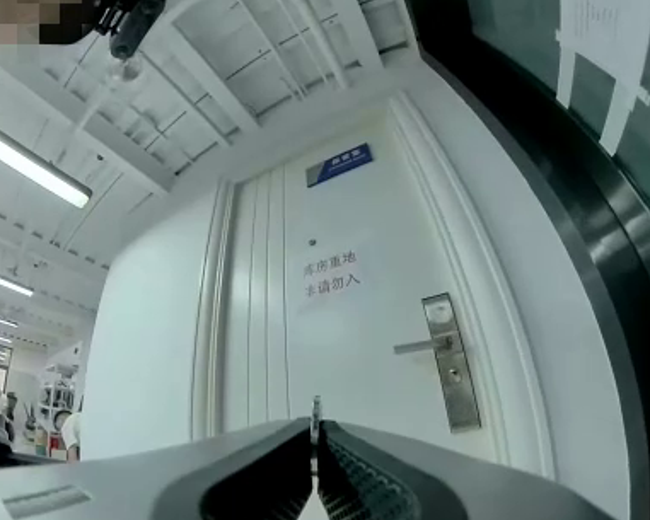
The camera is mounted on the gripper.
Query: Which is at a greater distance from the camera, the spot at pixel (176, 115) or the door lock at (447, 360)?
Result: The spot at pixel (176, 115) sits farther back.
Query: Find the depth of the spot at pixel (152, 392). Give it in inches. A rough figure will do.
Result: 37 inches.
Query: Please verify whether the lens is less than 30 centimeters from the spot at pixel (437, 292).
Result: no
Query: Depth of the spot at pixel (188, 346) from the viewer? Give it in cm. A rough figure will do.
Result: Maybe 95 centimeters.
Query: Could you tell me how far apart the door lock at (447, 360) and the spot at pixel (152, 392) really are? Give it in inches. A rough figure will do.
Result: The distance is about 47 inches.
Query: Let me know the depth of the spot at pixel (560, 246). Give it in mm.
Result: About 512 millimeters.
